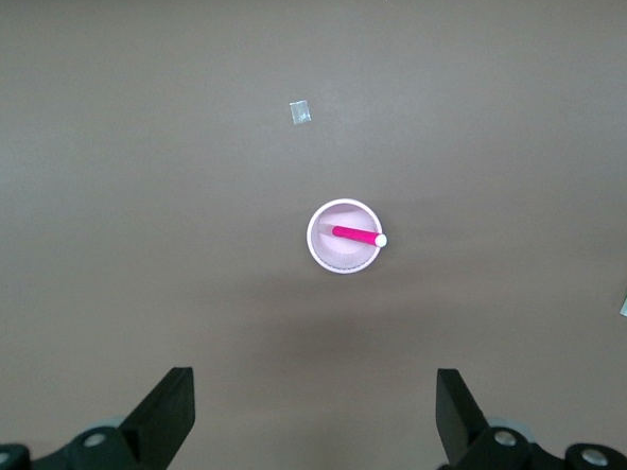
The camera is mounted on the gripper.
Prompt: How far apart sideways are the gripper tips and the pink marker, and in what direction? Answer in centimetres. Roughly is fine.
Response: right 4

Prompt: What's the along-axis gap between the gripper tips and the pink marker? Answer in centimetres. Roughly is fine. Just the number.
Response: 33

